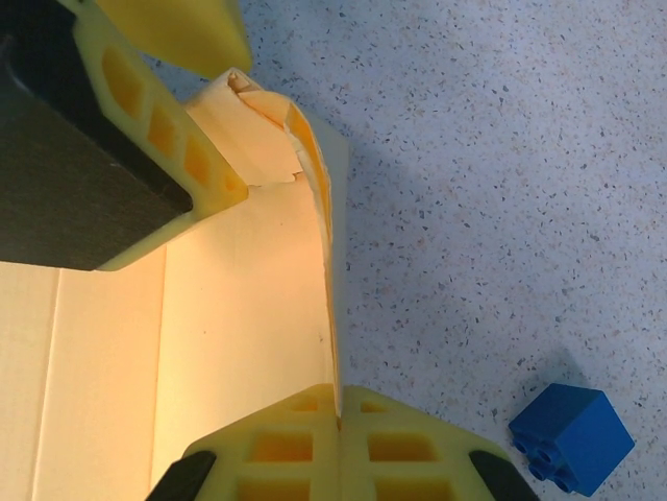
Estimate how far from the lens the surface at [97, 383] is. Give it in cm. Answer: 15.9
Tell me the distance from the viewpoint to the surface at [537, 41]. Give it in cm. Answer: 26.9
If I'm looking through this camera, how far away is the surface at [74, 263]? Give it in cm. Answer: 9.3
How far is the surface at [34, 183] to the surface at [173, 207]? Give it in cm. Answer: 2.2
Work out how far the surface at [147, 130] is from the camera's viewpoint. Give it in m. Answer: 0.075
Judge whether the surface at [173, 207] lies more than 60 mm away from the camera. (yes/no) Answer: yes
